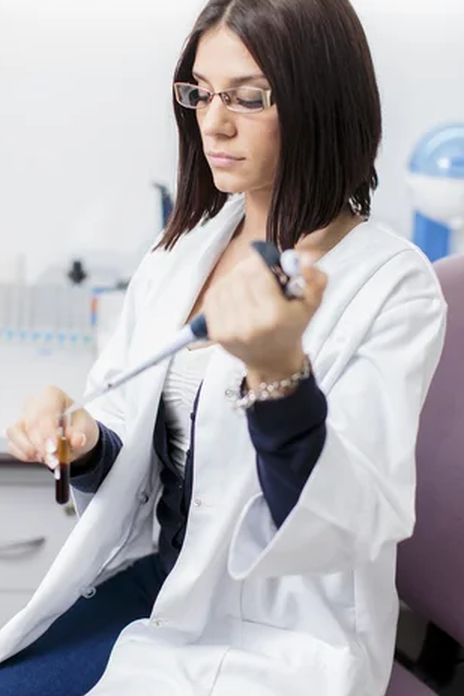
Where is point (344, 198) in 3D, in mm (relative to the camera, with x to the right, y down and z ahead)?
(126, -167, 1118)

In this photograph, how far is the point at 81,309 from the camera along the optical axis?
74.3 inches

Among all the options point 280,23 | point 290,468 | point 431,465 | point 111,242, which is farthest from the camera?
point 111,242

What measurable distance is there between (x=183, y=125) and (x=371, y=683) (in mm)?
672

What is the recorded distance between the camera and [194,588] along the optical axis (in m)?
1.07

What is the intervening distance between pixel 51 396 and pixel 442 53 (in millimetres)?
1214

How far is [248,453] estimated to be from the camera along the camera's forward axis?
1073 mm

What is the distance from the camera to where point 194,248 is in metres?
1.31

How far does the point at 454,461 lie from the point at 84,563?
0.45 meters

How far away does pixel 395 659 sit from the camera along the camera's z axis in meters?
1.36

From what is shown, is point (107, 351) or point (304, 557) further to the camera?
point (107, 351)

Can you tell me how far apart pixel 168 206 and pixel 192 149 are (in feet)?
2.18

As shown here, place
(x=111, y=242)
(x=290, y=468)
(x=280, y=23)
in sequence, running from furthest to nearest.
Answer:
1. (x=111, y=242)
2. (x=280, y=23)
3. (x=290, y=468)

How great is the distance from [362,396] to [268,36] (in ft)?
1.26

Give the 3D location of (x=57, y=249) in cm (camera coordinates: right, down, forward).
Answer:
(-36, -20, 205)

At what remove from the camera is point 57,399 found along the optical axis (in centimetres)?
113

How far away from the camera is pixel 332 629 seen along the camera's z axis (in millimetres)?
1042

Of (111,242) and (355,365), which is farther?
(111,242)

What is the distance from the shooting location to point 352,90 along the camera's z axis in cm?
106

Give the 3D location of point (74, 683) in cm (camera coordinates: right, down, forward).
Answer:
(-18, 37, 114)

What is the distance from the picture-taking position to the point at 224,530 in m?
1.07

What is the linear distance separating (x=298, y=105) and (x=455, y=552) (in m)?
0.56

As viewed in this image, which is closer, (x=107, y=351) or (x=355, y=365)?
(x=355, y=365)
